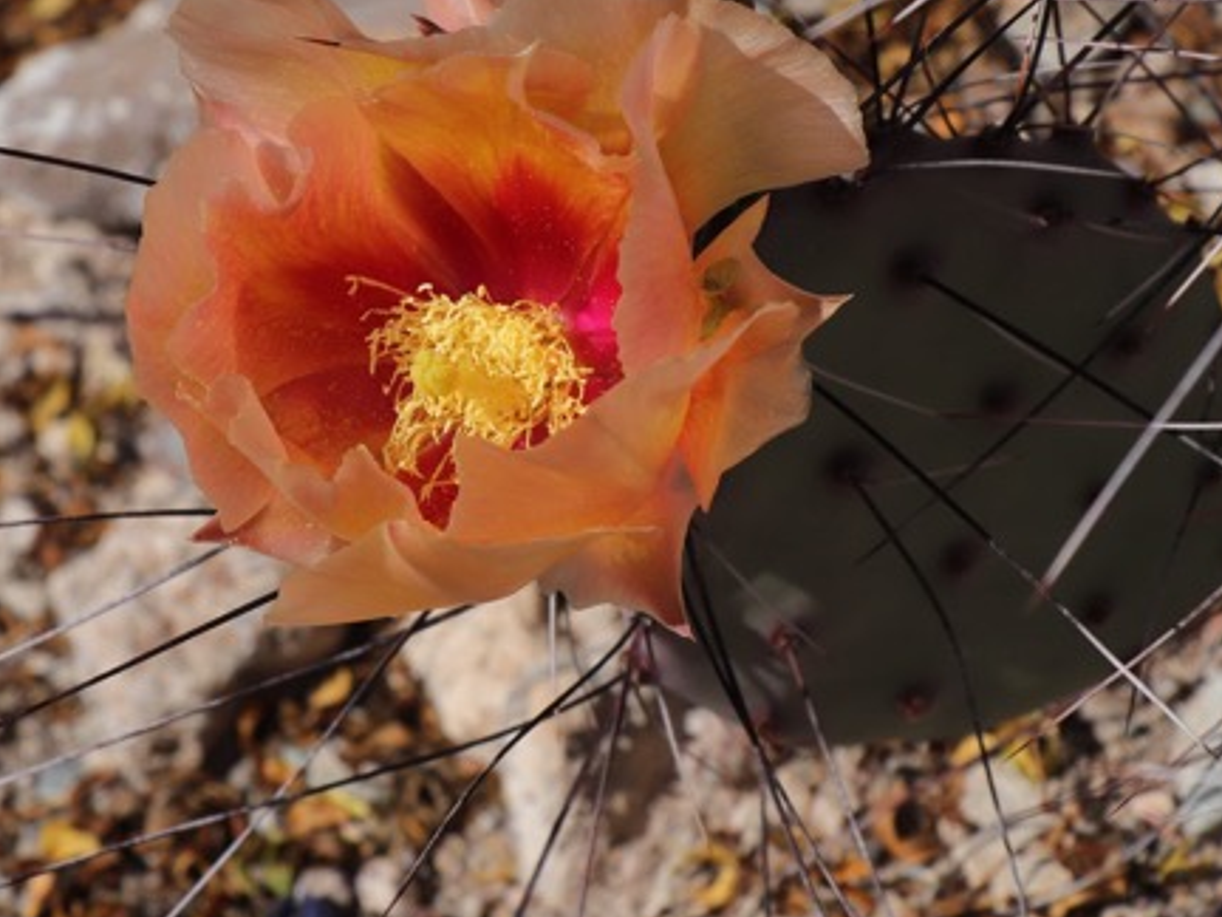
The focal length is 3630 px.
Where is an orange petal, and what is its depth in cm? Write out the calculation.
Position in the image: (751, 358)
Endpoints: (711, 502), (762, 199)
Apparent span = √((762 − 711)² + (502 − 199)²) = 307 px
Actual span ≈ 3.0 cm
Depth = focal length × actual span / apparent span = 3630 × 3.0 / 307 = 35.5 cm
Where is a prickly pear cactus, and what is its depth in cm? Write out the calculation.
Position in the image: (974, 454)
Endpoints: (827, 737), (1115, 171)
Apparent span = √((1115 − 827)² + (737 − 171)²) = 635 px
Actual span ≈ 7.2 cm
Depth = focal length × actual span / apparent span = 3630 × 7.2 / 635 = 41.2 cm
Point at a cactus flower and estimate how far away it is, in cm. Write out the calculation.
Position in the image: (479, 278)
Endpoints: (196, 465), (818, 58)
Apparent span = √((818 − 196)² + (465 − 58)²) = 743 px
Actual span ≈ 7.5 cm
Depth = focal length × actual span / apparent span = 3630 × 7.5 / 743 = 36.6 cm
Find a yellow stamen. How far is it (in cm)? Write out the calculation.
Position in the image: (473, 375)
Endpoints: (377, 372), (584, 366)
Apparent span = √((584 − 377)² + (372 − 366)²) = 207 px
Actual span ≈ 2.2 cm
Depth = focal length × actual span / apparent span = 3630 × 2.2 / 207 = 38.6 cm
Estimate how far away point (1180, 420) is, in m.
0.428
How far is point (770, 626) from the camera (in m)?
0.415
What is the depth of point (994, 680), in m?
0.437
